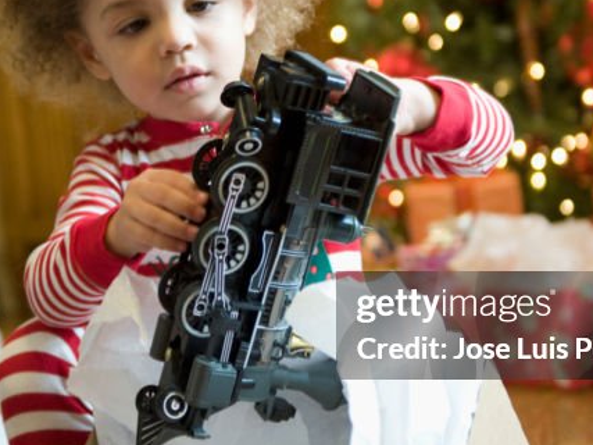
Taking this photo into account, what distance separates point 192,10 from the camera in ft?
3.71

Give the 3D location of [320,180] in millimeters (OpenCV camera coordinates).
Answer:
(14, -26, 829)

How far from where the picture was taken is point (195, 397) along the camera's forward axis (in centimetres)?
86

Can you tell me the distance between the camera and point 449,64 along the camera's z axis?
2974 mm

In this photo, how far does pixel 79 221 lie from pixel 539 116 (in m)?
1.97

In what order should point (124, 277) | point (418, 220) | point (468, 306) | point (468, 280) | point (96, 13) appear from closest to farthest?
1. point (124, 277)
2. point (96, 13)
3. point (468, 306)
4. point (468, 280)
5. point (418, 220)

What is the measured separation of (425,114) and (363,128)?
267 mm

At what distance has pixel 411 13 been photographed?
2948 mm

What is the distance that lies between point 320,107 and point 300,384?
0.19 meters

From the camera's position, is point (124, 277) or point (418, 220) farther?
point (418, 220)

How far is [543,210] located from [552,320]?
0.77m

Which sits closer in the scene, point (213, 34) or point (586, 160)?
point (213, 34)

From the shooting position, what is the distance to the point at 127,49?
1128 mm

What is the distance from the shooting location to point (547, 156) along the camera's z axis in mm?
2904

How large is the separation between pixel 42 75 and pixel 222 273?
0.52 meters

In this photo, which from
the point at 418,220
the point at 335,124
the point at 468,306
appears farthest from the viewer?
the point at 418,220

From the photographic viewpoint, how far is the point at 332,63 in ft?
3.40

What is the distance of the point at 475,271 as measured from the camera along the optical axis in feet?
7.45

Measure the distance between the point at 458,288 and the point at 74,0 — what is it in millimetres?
924

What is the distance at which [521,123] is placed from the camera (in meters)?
2.88

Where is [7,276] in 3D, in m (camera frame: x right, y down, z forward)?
(-0.88, 0.16, 4.14)

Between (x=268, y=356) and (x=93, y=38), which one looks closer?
(x=268, y=356)

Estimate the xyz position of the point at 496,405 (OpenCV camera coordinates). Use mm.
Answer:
(127, 116, 887)
